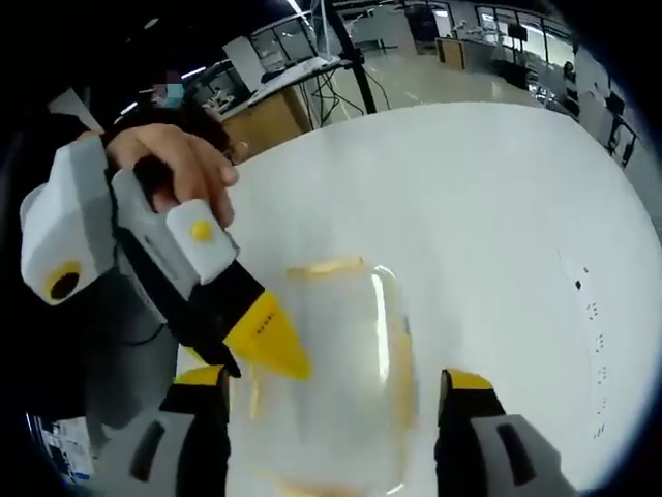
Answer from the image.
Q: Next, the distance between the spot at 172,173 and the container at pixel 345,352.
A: 20.6 cm
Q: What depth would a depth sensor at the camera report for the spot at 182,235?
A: 6.5 cm
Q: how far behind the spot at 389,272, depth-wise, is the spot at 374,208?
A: 4.9 cm
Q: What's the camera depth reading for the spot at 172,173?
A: 6.9 cm
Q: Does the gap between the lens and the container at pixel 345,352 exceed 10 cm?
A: yes
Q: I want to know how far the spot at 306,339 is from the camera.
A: 22.7 cm
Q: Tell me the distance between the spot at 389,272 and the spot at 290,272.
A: 12.5 cm
